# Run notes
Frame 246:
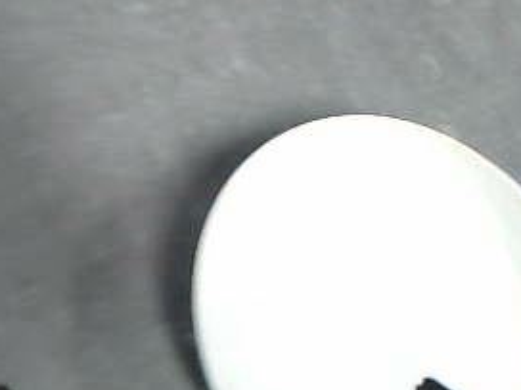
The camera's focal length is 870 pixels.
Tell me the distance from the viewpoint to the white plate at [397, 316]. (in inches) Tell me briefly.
Somewhere near 16.6 in.

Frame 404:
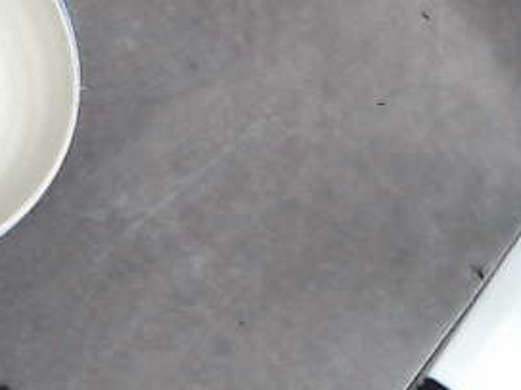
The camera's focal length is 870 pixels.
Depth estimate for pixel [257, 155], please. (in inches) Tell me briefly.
Roughly 16.9 in from the viewpoint.

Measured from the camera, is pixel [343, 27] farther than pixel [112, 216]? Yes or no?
Yes

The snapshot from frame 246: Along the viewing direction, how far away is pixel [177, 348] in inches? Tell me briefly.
Depth: 15.3 in.

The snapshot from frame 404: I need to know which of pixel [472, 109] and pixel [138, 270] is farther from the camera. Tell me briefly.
Farther: pixel [472, 109]

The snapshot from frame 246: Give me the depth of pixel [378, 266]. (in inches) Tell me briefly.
Depth: 16.9 in.

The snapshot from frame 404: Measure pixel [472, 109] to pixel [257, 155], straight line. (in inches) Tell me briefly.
About 6.3 in, straight-line.

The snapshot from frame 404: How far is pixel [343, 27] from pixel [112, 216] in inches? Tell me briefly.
~7.6 in

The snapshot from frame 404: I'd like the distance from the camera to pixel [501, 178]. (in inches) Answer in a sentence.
It's roughly 20.1 in from the lens.

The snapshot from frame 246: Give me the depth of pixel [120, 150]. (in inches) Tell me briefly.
Somewhere near 16.5 in.

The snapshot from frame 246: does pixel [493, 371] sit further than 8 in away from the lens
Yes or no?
Yes

